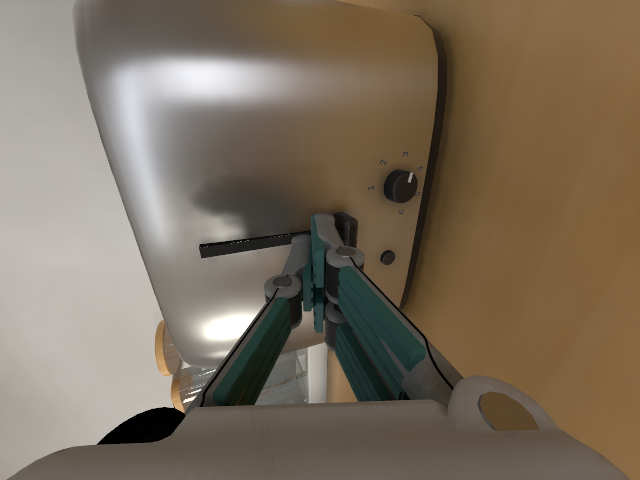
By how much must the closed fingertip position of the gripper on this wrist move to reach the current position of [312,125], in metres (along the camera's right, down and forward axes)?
(0.000, -0.079, 0.006)

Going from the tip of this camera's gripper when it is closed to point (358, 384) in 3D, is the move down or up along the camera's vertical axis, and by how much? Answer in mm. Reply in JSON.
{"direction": "down", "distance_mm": 37}

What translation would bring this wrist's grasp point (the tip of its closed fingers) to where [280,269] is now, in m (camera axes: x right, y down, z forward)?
(-0.024, 0.010, 0.035)

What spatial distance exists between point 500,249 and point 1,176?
1.916 feet

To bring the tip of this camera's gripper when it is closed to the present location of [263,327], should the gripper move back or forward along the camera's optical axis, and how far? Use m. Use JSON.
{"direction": "back", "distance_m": 0.058}

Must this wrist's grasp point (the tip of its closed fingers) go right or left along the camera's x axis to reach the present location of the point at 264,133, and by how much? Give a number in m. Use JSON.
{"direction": "left", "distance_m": 0.027}

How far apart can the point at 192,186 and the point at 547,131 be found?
191 millimetres

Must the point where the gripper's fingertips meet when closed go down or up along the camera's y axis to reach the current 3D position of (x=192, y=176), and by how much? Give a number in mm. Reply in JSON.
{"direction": "up", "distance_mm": 46}

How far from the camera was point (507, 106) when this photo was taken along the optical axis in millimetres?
136

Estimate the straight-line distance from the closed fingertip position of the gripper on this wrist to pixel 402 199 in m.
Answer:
0.083

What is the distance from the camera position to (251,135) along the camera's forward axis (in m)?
0.127

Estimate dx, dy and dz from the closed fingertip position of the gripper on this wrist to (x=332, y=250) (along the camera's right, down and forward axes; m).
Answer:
(0.009, -0.007, -0.040)

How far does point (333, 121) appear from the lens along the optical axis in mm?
139

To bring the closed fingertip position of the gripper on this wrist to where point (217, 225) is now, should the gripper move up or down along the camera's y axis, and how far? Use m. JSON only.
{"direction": "up", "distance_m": 0.020}

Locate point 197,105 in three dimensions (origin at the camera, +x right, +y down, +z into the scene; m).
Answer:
(-0.061, -0.067, 0.115)

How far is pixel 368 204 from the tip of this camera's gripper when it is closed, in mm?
67

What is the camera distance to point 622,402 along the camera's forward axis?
0.364 feet

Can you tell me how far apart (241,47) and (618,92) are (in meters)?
0.170

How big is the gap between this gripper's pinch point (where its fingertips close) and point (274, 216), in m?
0.041

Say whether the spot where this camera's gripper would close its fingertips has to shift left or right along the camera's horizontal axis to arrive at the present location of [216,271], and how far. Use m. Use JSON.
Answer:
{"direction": "left", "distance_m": 0.063}
